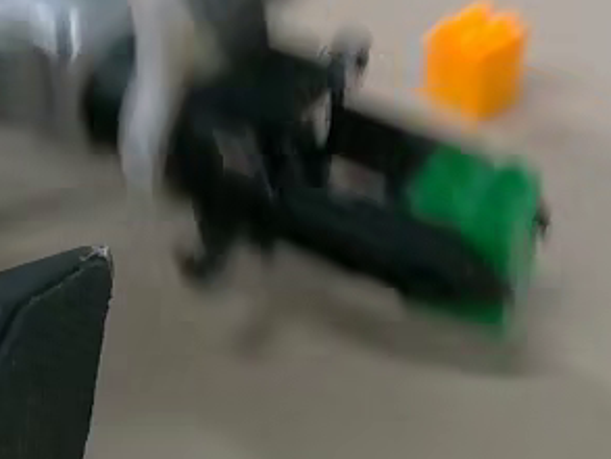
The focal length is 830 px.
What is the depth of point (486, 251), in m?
0.245
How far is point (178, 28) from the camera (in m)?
0.260
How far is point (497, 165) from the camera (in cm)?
27.1
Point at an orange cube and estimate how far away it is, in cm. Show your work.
Position in the image: (474, 46)
Edge pixels: (475, 3), (475, 117)
Size in pixels = 117 − 3 = 114 px
True size ≈ 5.2 cm
Depth = focal length × true size ÷ size in pixels = 830 × 5.2 ÷ 114 = 37.9 cm
